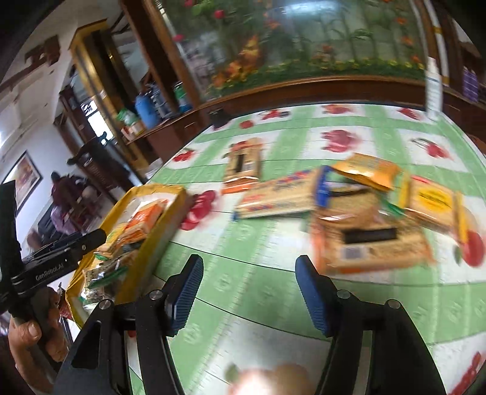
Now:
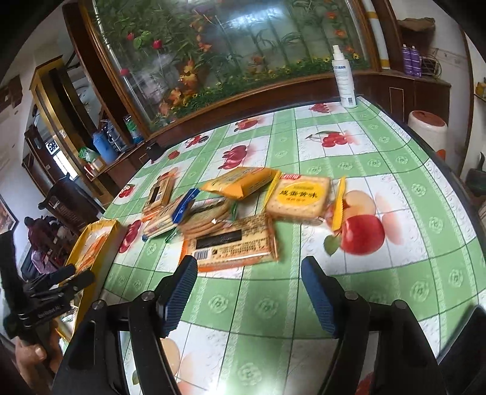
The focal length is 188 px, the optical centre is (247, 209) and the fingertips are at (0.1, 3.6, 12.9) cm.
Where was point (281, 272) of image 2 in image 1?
[426, 278]
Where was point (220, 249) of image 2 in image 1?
[375, 248]
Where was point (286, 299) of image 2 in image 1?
[431, 307]
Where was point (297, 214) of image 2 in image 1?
[436, 220]
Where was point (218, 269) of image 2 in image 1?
[364, 271]
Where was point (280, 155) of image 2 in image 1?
[392, 152]
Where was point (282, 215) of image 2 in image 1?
[424, 218]
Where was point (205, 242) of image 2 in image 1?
[354, 236]
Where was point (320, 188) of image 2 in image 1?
[448, 198]
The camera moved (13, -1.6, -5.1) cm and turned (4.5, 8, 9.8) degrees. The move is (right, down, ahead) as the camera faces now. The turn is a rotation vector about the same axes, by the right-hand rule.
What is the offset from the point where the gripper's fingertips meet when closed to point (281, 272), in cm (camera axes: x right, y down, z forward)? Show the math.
Same point in image 1: (426, 278)
Lens distortion: too large to triangulate
Depth ≈ 17.7 cm
Right of the camera ≈ 3.4 cm
Down from the camera ≈ 6.3 cm
Offset = (right, down, depth) − fingertips = (3.4, 6.3, 17.7) − (0.1, 3.6, 12.9) = (3.3, 2.7, 4.8) cm
Would closing now pinch that exact spot? no
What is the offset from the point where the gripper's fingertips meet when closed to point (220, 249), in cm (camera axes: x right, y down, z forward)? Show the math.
Same point in image 1: (375, 248)
Lens distortion: too large to triangulate
Depth ≈ 20.0 cm
Right of the camera ≈ -3.0 cm
Down from the camera ≈ 4.4 cm
Offset = (right, down, depth) − fingertips = (-3.0, 4.4, 20.0) − (0.1, 3.6, 12.9) = (-3.1, 0.8, 7.1) cm
Would closing now pinch that exact spot? no
